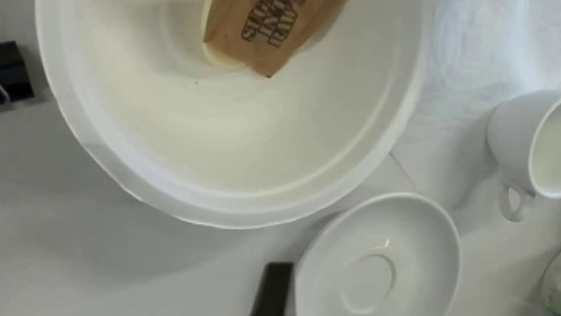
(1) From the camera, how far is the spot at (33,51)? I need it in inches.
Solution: 9.9 in
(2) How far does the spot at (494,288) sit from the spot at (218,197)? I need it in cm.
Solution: 25.9 cm
